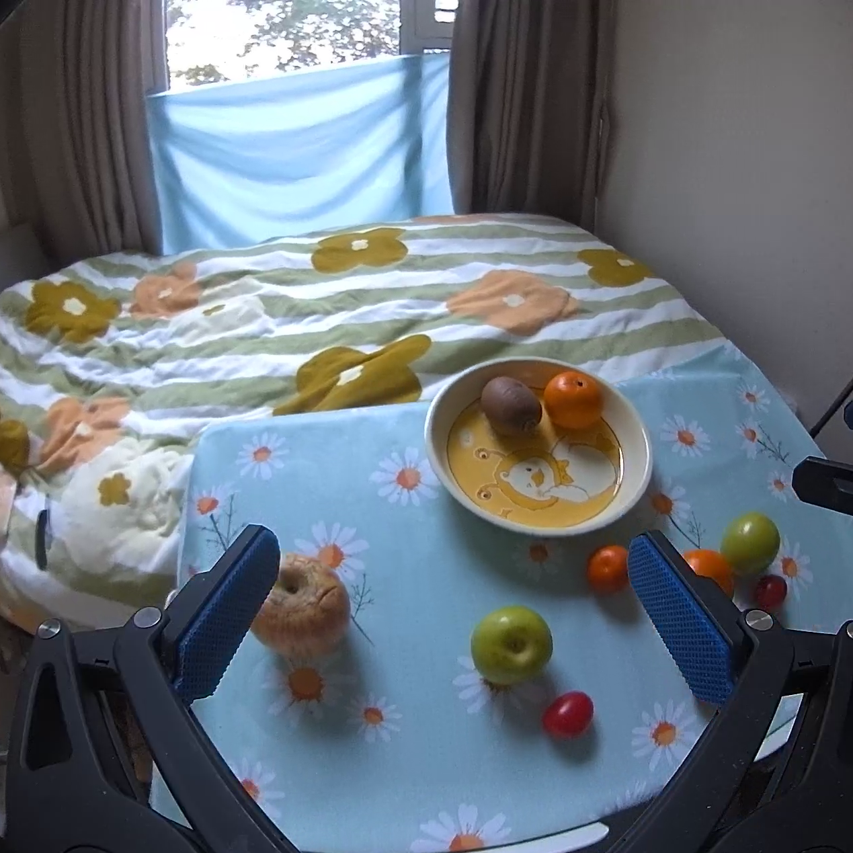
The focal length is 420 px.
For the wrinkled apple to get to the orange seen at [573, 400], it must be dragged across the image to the right.
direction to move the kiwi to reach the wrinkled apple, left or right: left
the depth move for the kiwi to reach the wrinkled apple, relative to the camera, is closer
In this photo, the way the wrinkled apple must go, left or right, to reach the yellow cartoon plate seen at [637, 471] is right.
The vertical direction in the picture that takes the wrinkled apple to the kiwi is up.
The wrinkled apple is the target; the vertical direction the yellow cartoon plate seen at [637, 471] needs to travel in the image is down.
